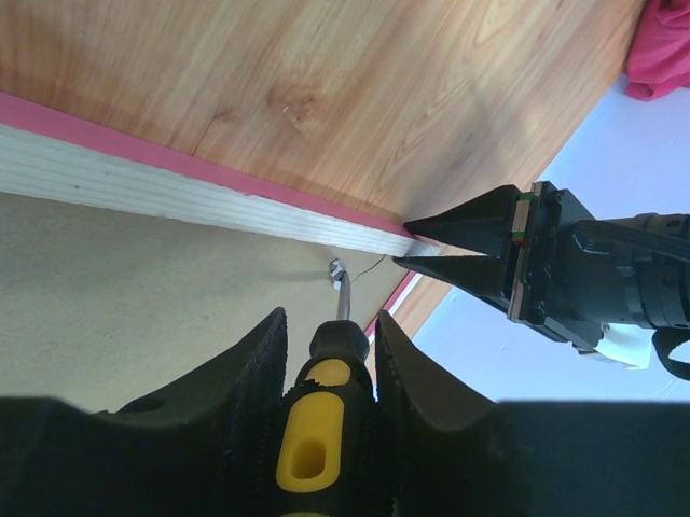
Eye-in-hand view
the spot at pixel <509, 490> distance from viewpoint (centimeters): 3.0
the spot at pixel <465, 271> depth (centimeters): 26.2
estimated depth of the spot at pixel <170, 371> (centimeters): 21.4
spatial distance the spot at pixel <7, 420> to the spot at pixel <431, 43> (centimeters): 21.7
